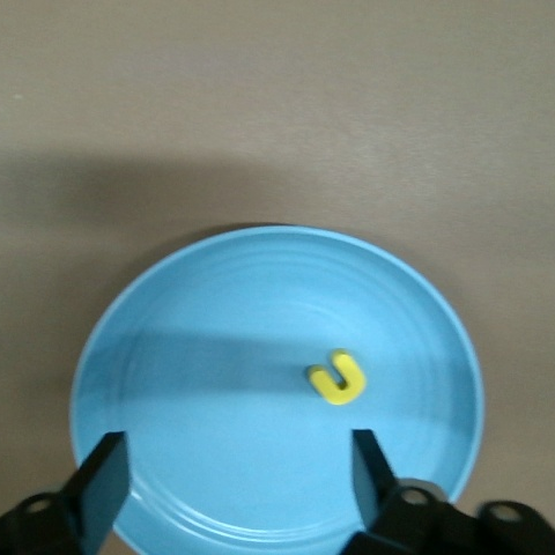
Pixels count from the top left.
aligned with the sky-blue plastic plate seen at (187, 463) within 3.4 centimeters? no
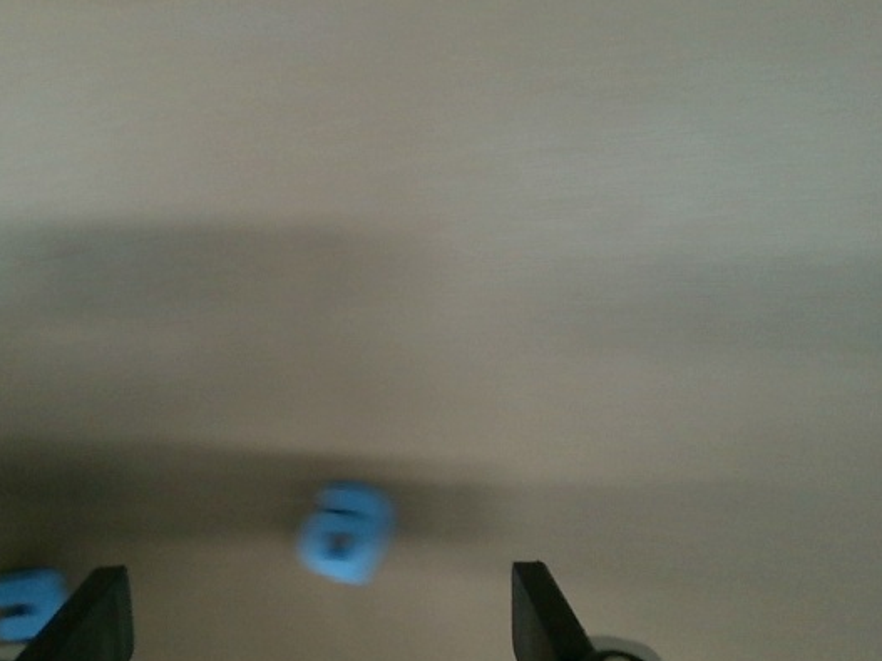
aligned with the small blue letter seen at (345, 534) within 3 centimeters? yes
